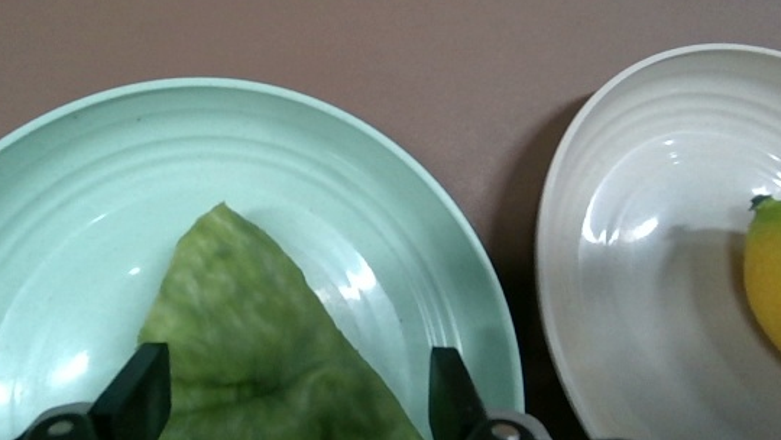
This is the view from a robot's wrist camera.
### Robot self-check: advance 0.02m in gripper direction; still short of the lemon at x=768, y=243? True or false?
true

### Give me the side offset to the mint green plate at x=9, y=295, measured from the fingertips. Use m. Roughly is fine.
0.09m left, approximately.

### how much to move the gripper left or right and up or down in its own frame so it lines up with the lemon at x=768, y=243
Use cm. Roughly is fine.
Go 17cm right and 3cm up.

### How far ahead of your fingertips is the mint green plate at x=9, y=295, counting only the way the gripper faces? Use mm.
That'd be 14mm.

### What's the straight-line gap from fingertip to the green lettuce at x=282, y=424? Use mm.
13mm.

